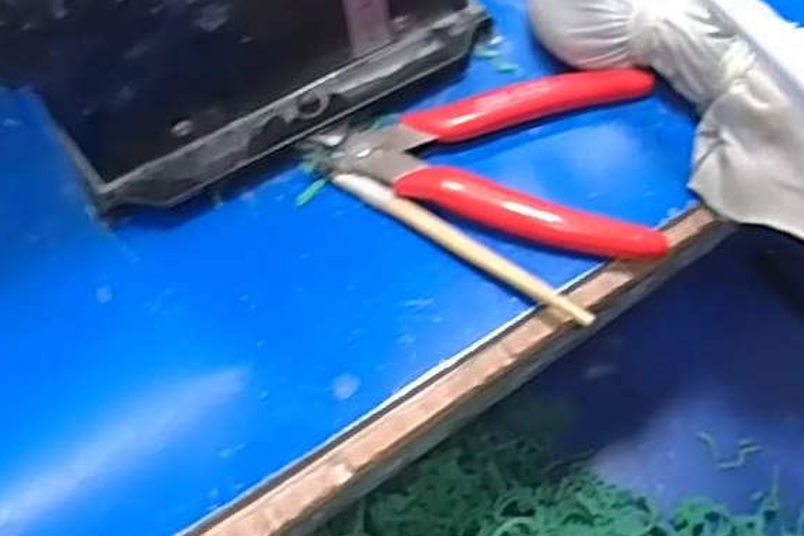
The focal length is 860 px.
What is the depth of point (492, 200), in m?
0.300
